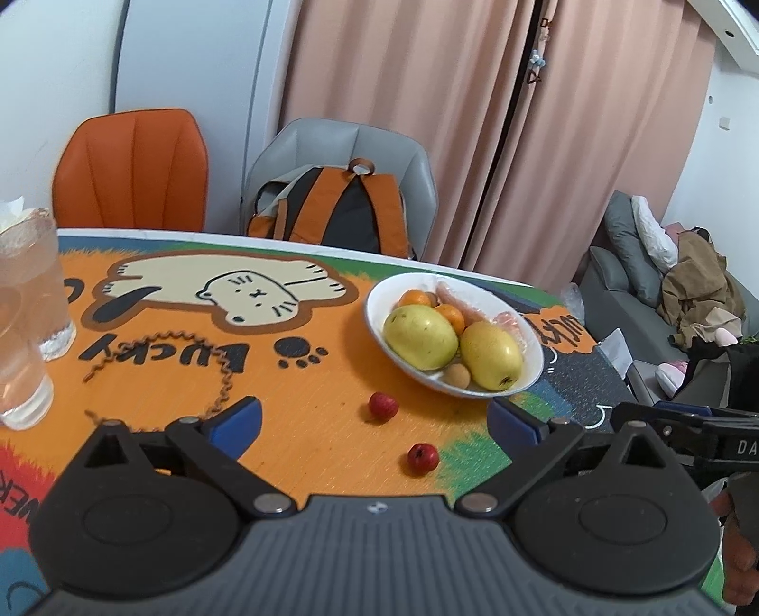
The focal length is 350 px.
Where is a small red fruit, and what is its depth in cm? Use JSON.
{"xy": [422, 456], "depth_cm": 25.7}
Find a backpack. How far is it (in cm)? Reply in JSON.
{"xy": [328, 206], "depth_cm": 74.7}
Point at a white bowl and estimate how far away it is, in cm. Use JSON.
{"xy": [385, 294], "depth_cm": 40.3}
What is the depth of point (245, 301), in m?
0.394
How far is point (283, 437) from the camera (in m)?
0.264
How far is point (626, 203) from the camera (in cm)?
174.4
